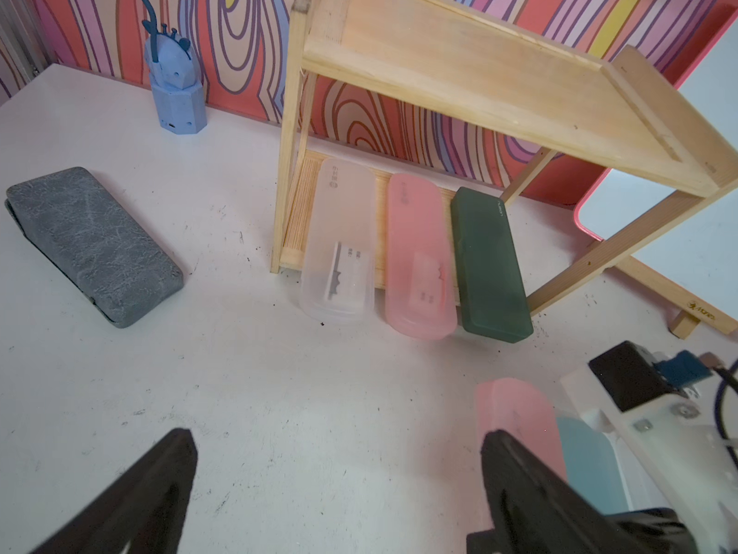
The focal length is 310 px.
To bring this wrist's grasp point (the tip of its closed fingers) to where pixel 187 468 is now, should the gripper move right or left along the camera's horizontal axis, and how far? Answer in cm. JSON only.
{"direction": "left", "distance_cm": 4.6}

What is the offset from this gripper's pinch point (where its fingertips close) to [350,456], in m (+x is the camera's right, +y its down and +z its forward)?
(-0.009, 0.096, 0.173)

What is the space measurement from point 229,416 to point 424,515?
181 millimetres

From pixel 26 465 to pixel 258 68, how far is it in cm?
47.5

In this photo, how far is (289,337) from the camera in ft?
0.998

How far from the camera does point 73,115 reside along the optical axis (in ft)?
1.156

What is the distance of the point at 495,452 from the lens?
9.2cm

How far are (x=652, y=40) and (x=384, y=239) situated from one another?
42.9 cm

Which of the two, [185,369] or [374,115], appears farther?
[374,115]

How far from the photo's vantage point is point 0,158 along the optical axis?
0.296m

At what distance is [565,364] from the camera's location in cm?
40.4

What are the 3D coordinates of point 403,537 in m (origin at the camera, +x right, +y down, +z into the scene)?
(0.026, 0.194, 0.252)

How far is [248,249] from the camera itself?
34.0 cm

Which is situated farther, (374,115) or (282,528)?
(374,115)

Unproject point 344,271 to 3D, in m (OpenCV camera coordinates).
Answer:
(-0.027, -0.006, 0.318)

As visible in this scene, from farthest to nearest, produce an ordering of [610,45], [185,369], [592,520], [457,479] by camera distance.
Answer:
[610,45], [457,479], [185,369], [592,520]

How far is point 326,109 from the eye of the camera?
48.2 centimetres

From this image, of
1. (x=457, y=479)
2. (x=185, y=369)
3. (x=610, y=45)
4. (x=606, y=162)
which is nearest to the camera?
(x=606, y=162)

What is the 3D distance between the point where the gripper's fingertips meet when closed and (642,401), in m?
0.188

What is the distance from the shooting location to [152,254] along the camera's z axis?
0.274 metres

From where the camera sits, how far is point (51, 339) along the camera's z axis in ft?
0.771

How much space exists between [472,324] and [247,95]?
44.3cm

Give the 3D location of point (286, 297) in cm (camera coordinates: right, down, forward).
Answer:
(-9.0, 2.1, 32.6)

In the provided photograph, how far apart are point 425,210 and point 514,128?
0.202 meters

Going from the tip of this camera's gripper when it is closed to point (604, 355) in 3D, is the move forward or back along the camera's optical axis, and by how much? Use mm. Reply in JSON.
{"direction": "forward", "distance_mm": 112}

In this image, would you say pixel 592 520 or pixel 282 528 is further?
pixel 282 528

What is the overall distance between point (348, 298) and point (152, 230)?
0.730 ft
